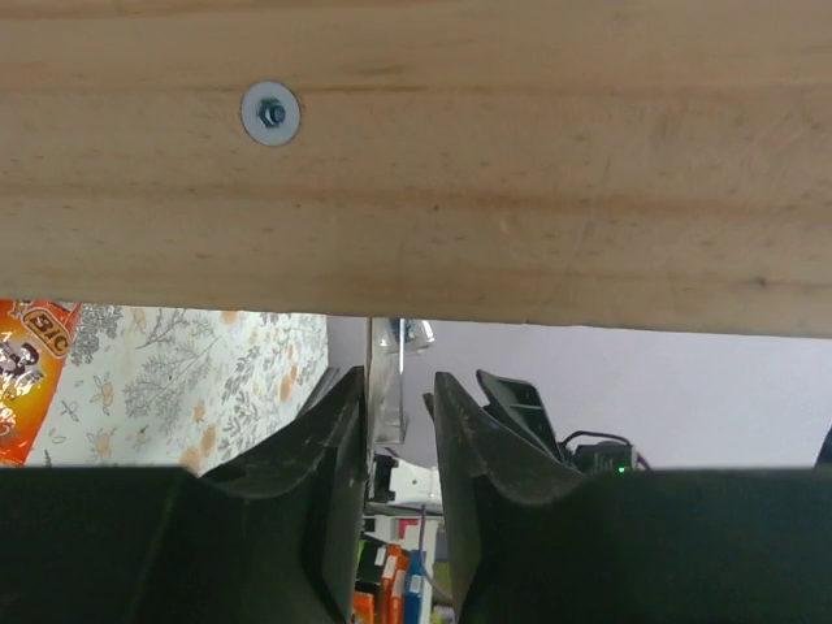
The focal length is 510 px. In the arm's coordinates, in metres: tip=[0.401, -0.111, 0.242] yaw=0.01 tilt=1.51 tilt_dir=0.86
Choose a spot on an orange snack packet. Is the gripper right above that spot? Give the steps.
Orange snack packet: pixel (35, 328)
Spot straight below the gripper: left of the picture
Error right in the picture ≈ 0.079 m
Error up in the picture ≈ 0.009 m
Picture right, in the arm's axes = (cos(yaw), sin(yaw)) = (cos(0.01), sin(0.01)) = (1.000, 0.010)
Picture up, in the arm's axes = (-sin(yaw), cos(yaw)) = (-0.010, 1.000)
Move = error right * picture right + error up * picture up = 0.079 * (1.000, 0.010) + 0.009 * (-0.010, 1.000) = (0.079, 0.010) m
Target = tip + move = (0.401, -0.111) + (0.079, 0.010) = (0.480, -0.101) m
Length of the move = sqrt(0.079^2 + 0.010^2) = 0.080 m
Lined up (within 0.02 m)? 0.080 >= 0.02, so no
